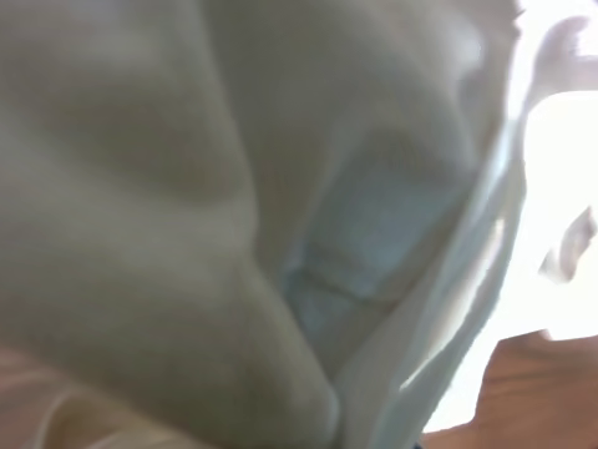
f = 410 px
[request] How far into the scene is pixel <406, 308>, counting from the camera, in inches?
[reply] Its depth is about 7.4 inches.
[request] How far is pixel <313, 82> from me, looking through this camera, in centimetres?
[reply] Maybe 16.5 centimetres.
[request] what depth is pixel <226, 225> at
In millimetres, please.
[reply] 165 millimetres from the camera.
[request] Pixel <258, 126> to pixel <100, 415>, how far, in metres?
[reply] Around 0.139 metres.
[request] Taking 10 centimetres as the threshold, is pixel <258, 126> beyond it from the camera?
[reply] Yes.
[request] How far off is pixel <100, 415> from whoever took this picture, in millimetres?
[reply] Looks like 173 millimetres.
